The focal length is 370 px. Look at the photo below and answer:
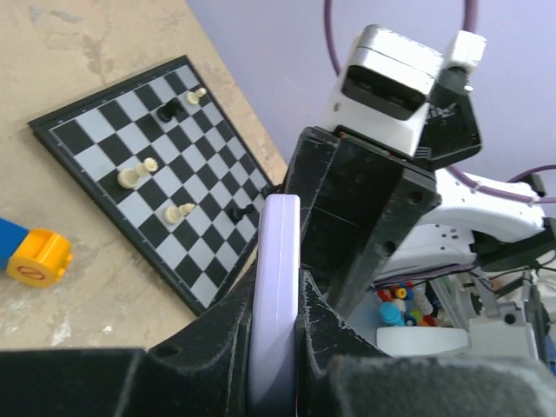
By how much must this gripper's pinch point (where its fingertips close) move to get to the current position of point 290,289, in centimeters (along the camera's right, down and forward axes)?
(0.3, -0.4, -4.9)

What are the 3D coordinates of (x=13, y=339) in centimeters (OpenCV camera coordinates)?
(-24.2, 12.0, 35.2)

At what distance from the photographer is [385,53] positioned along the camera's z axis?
6.63 inches

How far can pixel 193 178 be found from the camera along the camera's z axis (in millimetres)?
568

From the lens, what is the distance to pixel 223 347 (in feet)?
0.235

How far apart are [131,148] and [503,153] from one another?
65.1 centimetres

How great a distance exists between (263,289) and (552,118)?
74.6 centimetres

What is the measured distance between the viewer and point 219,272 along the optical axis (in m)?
0.550

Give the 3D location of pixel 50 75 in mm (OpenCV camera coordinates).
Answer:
(-274, -161, 464)

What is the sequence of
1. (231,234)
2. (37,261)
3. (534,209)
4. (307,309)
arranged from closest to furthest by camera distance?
1. (307,309)
2. (37,261)
3. (534,209)
4. (231,234)

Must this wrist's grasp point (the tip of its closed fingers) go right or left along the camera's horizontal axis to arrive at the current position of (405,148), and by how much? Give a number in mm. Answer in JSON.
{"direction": "right", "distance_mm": 73}

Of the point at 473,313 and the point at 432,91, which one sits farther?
the point at 473,313

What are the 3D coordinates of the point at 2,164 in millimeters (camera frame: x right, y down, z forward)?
(-280, -44, 392)

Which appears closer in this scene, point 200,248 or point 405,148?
point 405,148

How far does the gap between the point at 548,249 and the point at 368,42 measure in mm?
427

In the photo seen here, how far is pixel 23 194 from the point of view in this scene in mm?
397

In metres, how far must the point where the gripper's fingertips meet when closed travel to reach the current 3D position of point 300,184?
0.075

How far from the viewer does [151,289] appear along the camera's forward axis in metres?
0.480

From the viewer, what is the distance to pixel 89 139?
0.454 m

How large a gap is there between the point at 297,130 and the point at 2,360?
0.808 meters

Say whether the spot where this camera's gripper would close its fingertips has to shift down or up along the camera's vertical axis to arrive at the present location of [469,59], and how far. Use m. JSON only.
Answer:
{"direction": "up", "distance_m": 0.099}

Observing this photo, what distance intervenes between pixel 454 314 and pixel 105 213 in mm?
1371

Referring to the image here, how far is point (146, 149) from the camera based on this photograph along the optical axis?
51.6cm

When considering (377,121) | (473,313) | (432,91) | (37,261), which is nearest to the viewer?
(432,91)

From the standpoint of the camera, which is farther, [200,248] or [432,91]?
[200,248]

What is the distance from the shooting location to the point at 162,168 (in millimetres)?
527

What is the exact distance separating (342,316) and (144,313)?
328mm
